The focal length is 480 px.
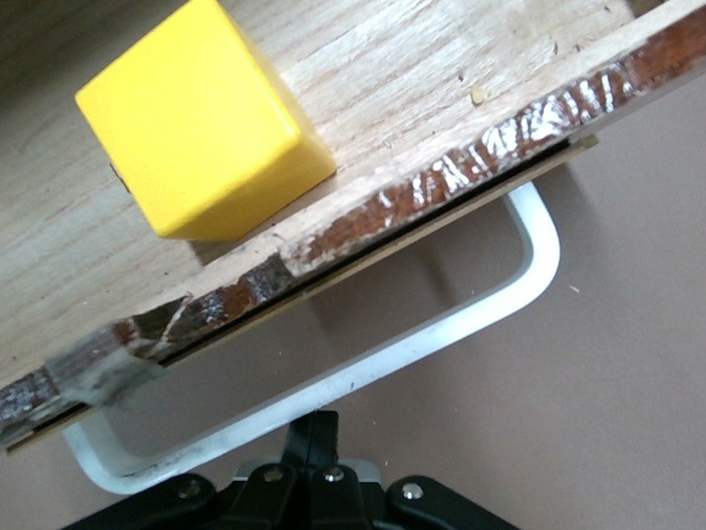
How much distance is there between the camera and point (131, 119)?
141mm

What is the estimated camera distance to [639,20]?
10.3cm

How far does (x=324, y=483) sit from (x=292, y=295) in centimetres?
4.6

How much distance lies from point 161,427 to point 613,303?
0.953 ft

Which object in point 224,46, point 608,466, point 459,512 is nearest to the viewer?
point 459,512

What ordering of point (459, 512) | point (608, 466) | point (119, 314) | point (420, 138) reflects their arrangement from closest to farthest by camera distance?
point (459, 512)
point (420, 138)
point (119, 314)
point (608, 466)

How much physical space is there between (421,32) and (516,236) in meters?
0.138

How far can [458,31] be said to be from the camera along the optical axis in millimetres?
174

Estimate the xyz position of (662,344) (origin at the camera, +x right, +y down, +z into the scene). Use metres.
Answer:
(0.168, 0.043, 0.260)

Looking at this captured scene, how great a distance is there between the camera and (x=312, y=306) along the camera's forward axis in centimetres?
29.6

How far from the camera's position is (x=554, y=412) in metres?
0.270

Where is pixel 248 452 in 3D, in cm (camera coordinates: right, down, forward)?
(-6.7, 12.0, 30.4)

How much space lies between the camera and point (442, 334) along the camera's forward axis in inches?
5.87

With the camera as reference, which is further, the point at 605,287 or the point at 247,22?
the point at 605,287

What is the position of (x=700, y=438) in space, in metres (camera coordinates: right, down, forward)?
(0.186, 0.093, 0.256)

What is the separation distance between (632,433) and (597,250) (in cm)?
10.2

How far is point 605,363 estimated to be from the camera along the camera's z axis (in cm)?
26.5

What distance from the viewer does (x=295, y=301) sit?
13.6 cm

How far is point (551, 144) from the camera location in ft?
0.341

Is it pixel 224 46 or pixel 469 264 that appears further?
pixel 469 264

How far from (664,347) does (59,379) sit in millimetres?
282

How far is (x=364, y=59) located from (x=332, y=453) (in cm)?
14.0

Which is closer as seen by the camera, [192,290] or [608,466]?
[192,290]
